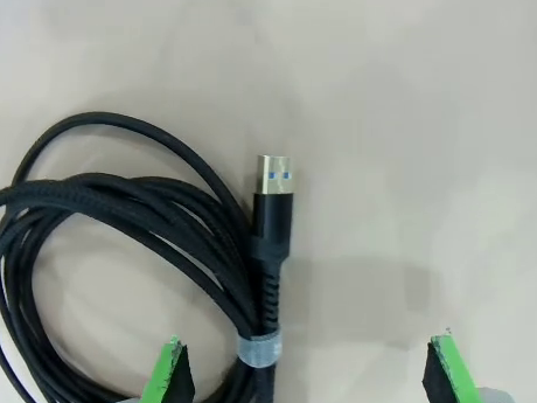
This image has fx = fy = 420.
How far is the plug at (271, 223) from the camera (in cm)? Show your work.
True size ≈ 3.7 cm
Opposite edges: (268, 270), (276, 157)
Size in pixels = √((276 − 268)² + (270 − 157)²) = 113 px
Distance = focal length × true size ÷ size in pixels = 420 × 3.7 ÷ 113 = 13.8 cm
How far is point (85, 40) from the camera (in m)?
0.13
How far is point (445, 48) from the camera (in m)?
0.13
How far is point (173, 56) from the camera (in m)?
0.13
